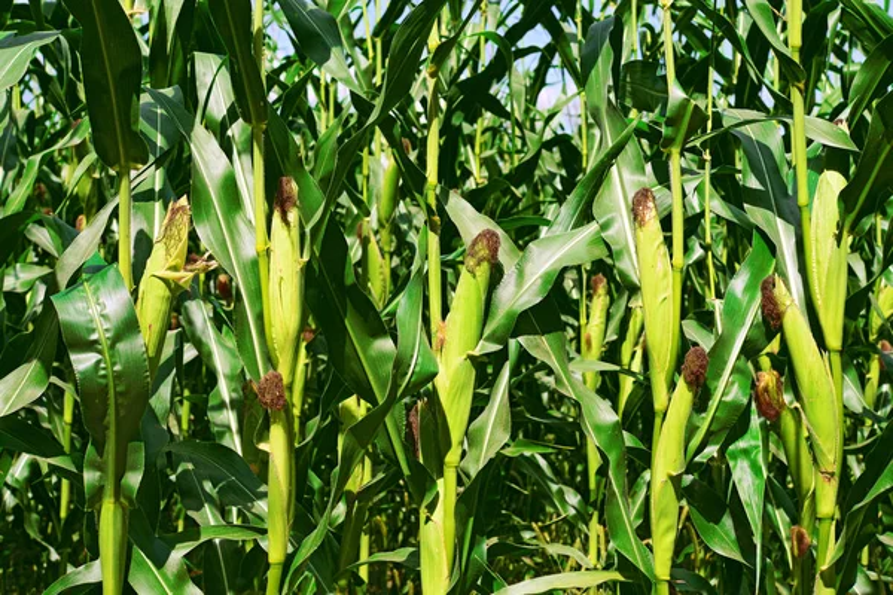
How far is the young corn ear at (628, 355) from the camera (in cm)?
319.5
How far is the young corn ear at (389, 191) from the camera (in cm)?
273.0
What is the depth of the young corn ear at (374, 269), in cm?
292.0
